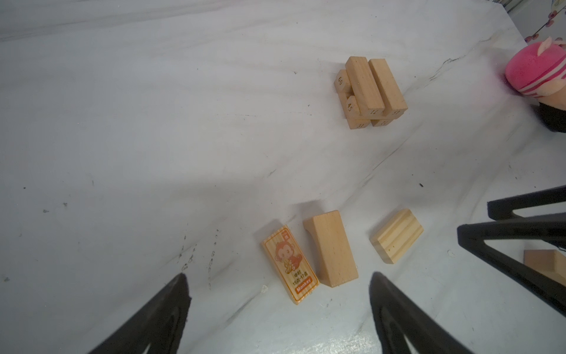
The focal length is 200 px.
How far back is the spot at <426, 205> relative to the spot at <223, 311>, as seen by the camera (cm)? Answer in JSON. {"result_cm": 8.6}
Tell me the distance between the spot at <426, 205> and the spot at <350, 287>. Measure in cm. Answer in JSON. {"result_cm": 14.9}
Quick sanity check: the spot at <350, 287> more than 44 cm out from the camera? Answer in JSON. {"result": false}
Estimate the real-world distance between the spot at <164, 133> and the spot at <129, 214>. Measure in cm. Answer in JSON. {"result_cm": 8.3}
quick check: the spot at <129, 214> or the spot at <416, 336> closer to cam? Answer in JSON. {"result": "spot at <416, 336>"}
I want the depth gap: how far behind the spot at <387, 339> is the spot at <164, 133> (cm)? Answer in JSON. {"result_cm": 13.2}
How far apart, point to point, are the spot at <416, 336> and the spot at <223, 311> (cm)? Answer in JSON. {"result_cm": 15.9}
